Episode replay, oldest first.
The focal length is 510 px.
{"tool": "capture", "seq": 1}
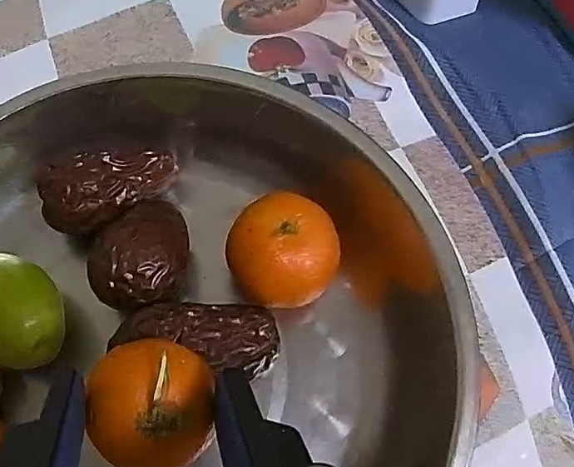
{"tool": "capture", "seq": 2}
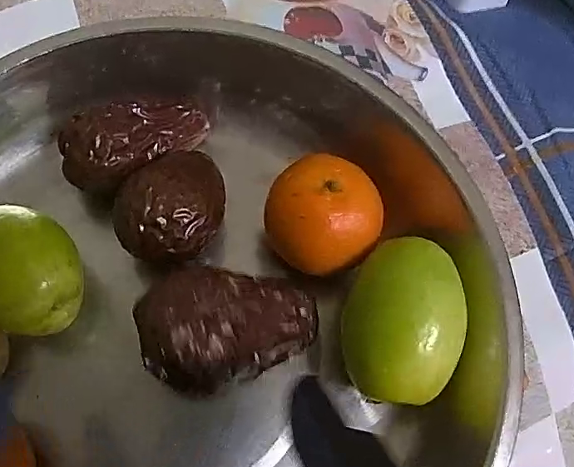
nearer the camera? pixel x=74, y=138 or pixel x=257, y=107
It looks like pixel x=74, y=138 is nearer.
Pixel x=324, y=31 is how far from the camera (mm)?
Estimated at 216 mm.
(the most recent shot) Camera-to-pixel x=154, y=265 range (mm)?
Depth: 174 mm.
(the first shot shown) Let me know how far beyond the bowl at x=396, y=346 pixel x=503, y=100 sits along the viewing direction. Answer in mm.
About 51 mm further away.
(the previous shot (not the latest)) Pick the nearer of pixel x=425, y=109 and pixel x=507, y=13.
Pixel x=425, y=109 is closest.
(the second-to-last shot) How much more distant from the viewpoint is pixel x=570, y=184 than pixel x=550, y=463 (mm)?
It's 48 mm farther away.
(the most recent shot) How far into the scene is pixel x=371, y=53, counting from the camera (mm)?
Maybe 217 mm.
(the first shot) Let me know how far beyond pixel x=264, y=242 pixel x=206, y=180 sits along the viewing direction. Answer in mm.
Approximately 40 mm.
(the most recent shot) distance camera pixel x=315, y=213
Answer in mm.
The camera is 154 mm from pixel x=315, y=213.
